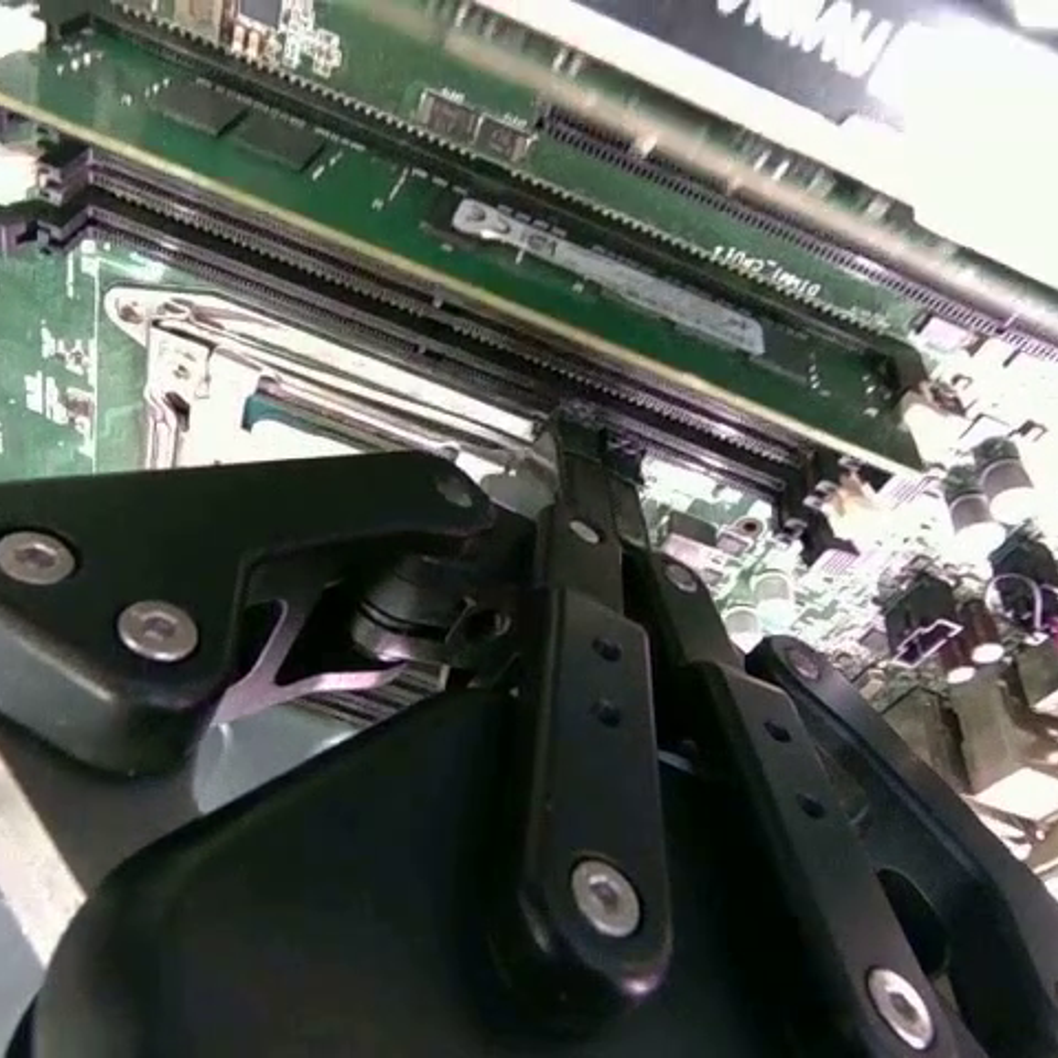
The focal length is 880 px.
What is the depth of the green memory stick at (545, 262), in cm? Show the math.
True size ≈ 12.9 cm
Endpoints: (23, 55), (891, 400)
Size in the image = √((891 − 23)² + (400 − 55)²) = 934 px
Depth = focal length × true size / size in the image = 880 × 12.9 / 934 = 12.2 cm
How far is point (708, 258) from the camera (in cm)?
13.6
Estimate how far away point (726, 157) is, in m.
0.117
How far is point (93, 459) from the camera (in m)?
0.191
